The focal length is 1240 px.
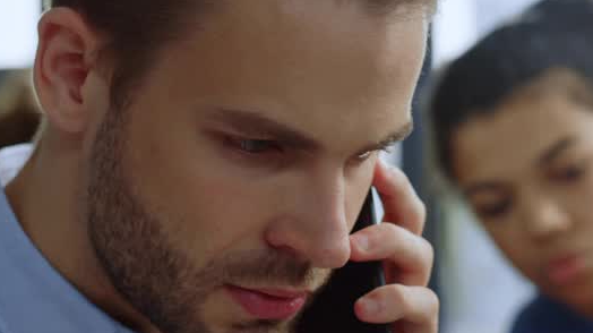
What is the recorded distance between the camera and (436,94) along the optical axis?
2329 millimetres

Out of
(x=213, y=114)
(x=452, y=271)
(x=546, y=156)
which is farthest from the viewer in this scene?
(x=452, y=271)

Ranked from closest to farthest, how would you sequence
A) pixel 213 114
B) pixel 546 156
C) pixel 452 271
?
1. pixel 213 114
2. pixel 546 156
3. pixel 452 271

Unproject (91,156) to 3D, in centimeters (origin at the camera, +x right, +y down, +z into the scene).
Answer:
(-17, -1, 105)

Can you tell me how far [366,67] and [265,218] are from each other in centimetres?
14

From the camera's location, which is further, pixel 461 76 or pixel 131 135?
pixel 461 76

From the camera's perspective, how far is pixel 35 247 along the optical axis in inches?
42.3

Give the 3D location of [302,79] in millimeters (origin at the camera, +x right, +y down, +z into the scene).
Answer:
(5, -67, 953)

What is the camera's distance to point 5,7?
6.21 metres

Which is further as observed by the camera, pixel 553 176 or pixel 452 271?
pixel 452 271

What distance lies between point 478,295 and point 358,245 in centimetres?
323

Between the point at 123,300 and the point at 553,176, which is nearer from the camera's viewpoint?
the point at 123,300

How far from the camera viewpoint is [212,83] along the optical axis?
38.2 inches

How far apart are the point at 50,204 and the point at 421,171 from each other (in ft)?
9.00

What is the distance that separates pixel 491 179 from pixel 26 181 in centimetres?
130

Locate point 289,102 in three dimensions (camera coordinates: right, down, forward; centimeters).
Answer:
(-1, -5, 95)

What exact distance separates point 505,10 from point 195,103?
1646mm

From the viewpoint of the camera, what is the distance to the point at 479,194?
2305mm

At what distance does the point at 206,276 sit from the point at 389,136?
19cm

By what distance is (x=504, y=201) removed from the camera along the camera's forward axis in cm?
229

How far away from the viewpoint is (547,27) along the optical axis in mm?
2408

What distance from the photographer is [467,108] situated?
90.5 inches

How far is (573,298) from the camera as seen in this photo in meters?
2.24
